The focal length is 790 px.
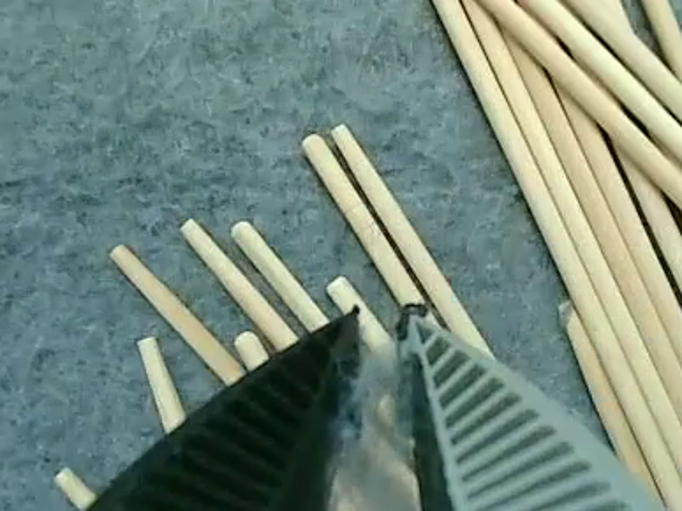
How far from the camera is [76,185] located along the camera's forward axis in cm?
20.2

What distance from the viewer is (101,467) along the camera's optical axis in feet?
0.66

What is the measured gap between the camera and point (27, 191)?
20.3cm

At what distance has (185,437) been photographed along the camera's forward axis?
4.14 inches

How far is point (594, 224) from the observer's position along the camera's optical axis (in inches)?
7.29

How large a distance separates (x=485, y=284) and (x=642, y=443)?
5.1 centimetres

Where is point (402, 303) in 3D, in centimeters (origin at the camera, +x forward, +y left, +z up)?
(19.0, -1.5, -1.2)

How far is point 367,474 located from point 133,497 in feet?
0.35

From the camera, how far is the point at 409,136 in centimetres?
19.3

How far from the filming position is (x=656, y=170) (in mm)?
181

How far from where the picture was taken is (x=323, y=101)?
0.20 metres

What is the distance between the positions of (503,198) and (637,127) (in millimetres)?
35

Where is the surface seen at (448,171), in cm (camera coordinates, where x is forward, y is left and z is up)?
(19.1, -2.6, 2.0)

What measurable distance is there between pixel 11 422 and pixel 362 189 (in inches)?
4.07

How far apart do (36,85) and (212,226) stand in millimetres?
57

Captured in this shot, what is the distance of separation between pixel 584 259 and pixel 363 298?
0.05 metres

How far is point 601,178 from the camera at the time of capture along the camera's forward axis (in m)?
0.18

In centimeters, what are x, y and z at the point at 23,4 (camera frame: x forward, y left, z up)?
(20.4, 7.9, 6.3)
